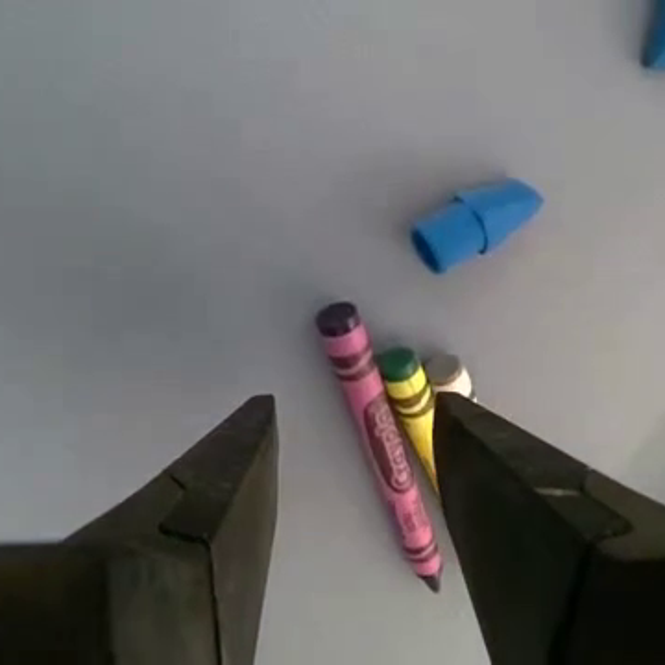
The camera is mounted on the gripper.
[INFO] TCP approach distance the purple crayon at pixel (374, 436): 1.8 centimetres.
